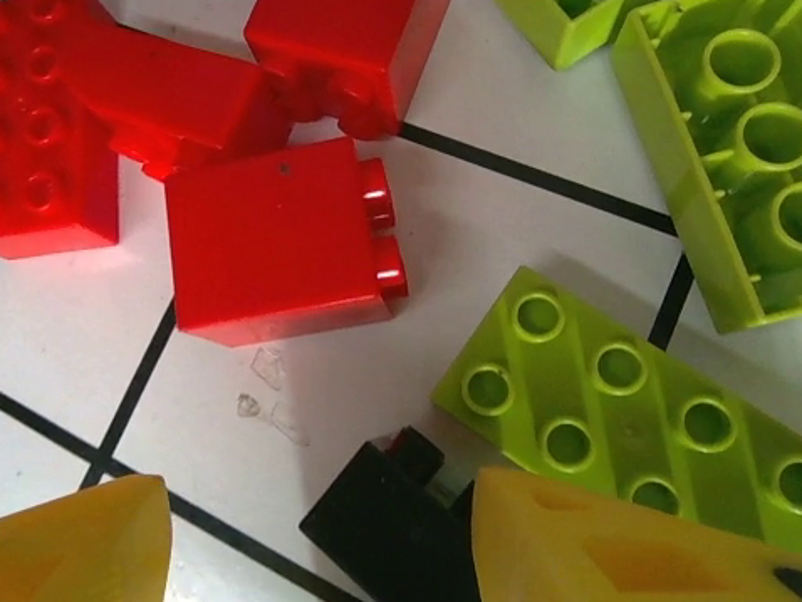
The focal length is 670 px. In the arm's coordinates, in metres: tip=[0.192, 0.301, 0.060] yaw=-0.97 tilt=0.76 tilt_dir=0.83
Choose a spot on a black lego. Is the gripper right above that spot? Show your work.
Black lego: pixel (401, 525)
Going straight down, the gripper lands at: (341, 498)
Offset right in the image ≈ 0.010 m
Offset up in the image ≈ -0.005 m
Image right, in the arm's axes = (cos(yaw), sin(yaw)) = (cos(-0.97), sin(-0.97)) = (0.565, -0.825)
Image up, in the arm's axes = (-sin(yaw), cos(yaw)) = (0.825, 0.565)
Move = offset right × image right + offset up × image up = 0.010 × (0.565, -0.825) + (-0.005) × (0.825, 0.565) = (0.002, -0.011) m
Target = tip + move = (0.192, 0.301) + (0.002, -0.011) = (0.194, 0.290) m
Length of the move = √(0.002² + (-0.011)²) = 0.011 m
Lined up (within 0.02 m)? 0.011 < 0.02, so yes
